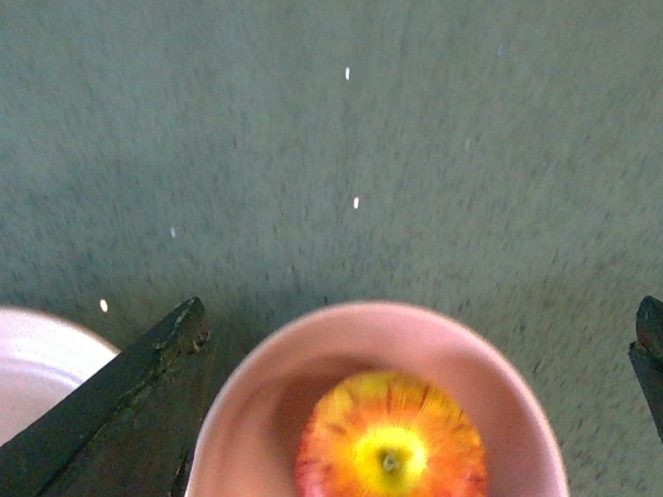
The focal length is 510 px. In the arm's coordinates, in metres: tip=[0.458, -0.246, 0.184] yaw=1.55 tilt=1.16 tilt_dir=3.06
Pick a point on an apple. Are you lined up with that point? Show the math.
Apple: at (391, 456)
Going straight down, the gripper lands at: (352, 412)
Offset right in the image: about 0.013 m
Offset up in the image: about -0.014 m
Image right, in the arm's axes = (cos(yaw), sin(yaw)) = (cos(1.55), sin(1.55)) = (0.021, 1.000)
Image up, in the arm's axes = (-sin(yaw), cos(yaw)) = (-1.000, 0.021)
Move = offset right * image right + offset up * image up = 0.013 * (0.021, 1.000) + (-0.014) * (-1.000, 0.021) = (0.014, 0.013) m
Target = tip + move = (0.458, -0.246) + (0.014, 0.013) = (0.472, -0.233) m
Distance to move = sqrt(0.014^2 + 0.013^2) = 0.019 m
Lined up (within 0.02 m)? 0.019 < 0.02, so yes
